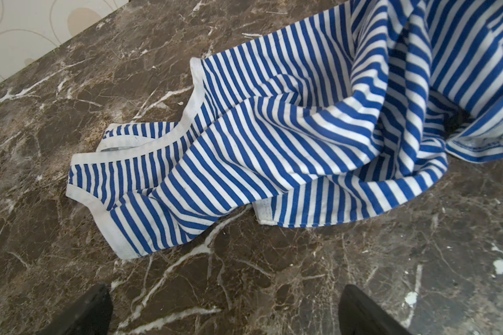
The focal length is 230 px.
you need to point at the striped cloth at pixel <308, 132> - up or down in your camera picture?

Up.

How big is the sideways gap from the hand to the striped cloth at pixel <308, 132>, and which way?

Right by 0.058 metres.

